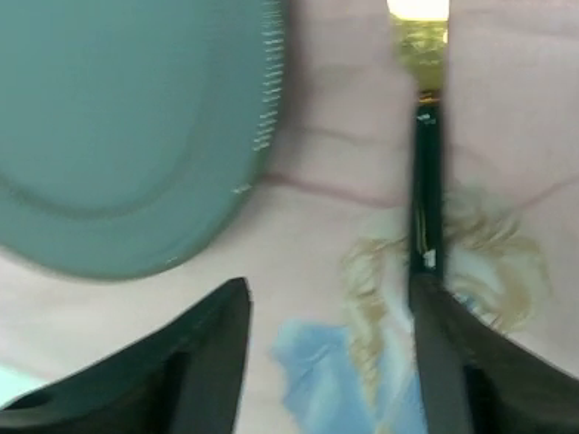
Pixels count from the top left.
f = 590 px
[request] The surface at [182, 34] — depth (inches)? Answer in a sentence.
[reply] The z-distance from the camera to the surface at [182, 34] is 8.2 inches.
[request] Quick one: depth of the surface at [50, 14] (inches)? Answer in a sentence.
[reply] The estimated depth of the surface at [50, 14] from the camera is 9.1 inches.
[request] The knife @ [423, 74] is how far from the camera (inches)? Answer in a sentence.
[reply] In this image, the depth of the knife @ [423, 74] is roughly 7.2 inches.
